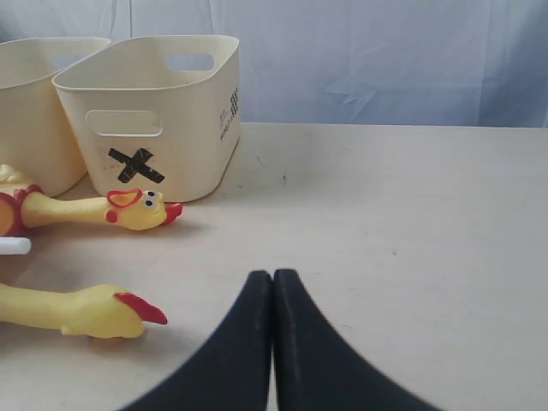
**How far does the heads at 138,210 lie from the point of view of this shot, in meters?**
Roughly 0.429 m.

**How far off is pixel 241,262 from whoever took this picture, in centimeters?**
Roughly 40.7 cm.

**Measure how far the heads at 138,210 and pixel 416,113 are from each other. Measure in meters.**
Roughly 0.543 m.

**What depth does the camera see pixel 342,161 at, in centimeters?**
Roughly 57.2 cm.

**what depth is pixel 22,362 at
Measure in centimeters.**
Roughly 32.5 cm.

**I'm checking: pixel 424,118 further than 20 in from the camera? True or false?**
True.

